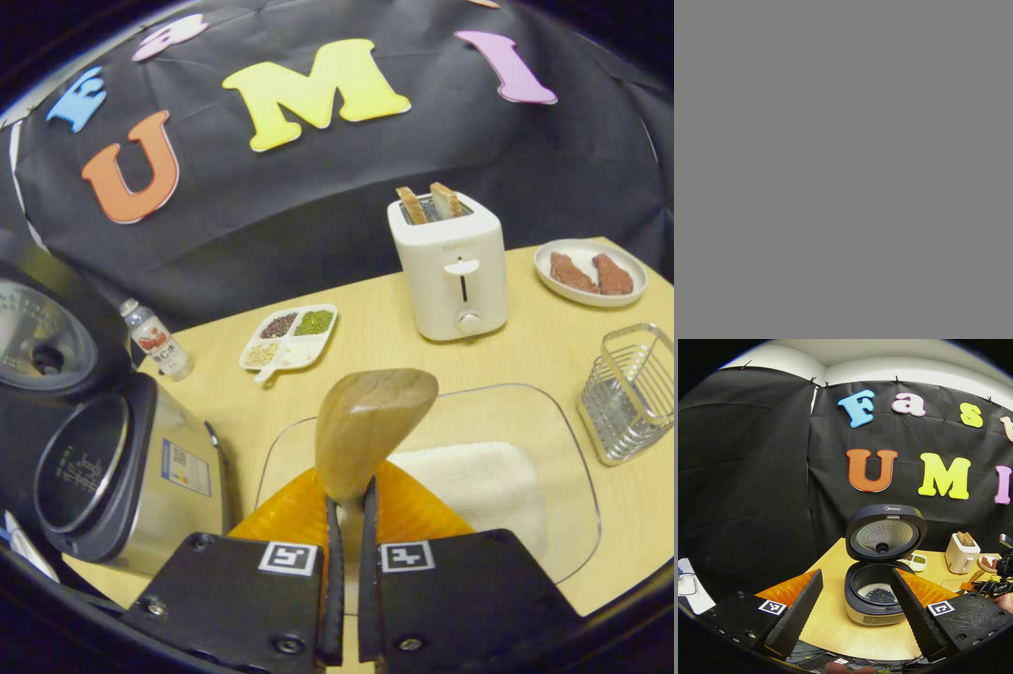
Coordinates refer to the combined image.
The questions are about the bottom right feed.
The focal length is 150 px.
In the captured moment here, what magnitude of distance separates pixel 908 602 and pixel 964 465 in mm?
959

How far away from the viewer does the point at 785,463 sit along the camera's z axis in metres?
0.814

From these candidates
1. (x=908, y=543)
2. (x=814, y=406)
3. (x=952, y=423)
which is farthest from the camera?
(x=814, y=406)

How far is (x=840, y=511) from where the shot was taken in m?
0.964

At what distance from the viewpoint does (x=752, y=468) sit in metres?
0.656

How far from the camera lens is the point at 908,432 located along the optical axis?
731 mm

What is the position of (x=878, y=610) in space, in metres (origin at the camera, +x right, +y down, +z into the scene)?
(0.068, 0.274, 0.261)

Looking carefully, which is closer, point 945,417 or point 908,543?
point 908,543

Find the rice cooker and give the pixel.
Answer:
[875,599]

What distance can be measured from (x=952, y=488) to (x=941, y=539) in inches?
14.76

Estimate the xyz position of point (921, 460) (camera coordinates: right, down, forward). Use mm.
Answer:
(436, -313, 748)

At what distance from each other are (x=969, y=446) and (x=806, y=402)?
1.131 metres

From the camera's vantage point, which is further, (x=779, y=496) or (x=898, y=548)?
(x=779, y=496)

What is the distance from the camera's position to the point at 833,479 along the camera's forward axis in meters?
0.929

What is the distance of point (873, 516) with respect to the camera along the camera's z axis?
1.066 ft

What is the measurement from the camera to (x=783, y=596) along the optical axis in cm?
8.5

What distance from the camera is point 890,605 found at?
0.268 metres

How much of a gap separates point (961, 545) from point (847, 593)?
1.828 ft
